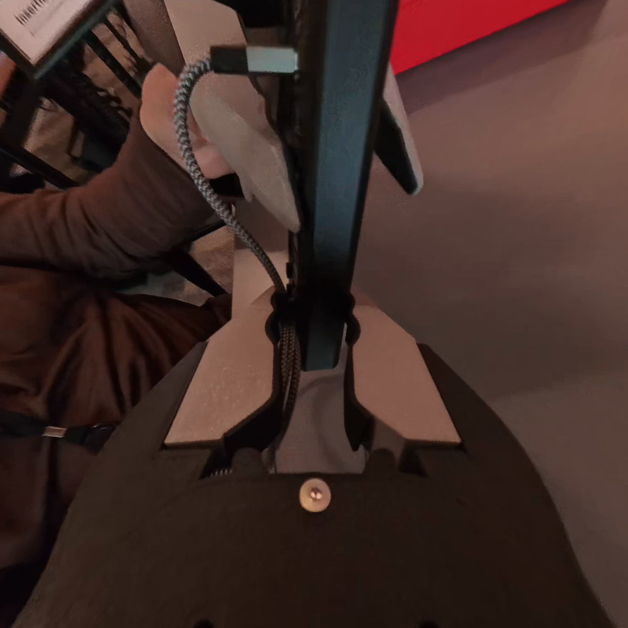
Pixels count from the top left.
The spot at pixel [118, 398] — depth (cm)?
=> I'd say 28.0 cm.
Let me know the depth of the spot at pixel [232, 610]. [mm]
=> Approximately 37 mm.
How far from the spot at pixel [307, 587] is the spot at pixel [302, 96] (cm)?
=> It comes to 10.9 cm.
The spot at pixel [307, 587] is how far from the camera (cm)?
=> Estimated at 3.9 cm.
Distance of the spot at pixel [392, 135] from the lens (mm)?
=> Maybe 100 mm.
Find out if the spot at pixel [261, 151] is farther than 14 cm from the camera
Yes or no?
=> No
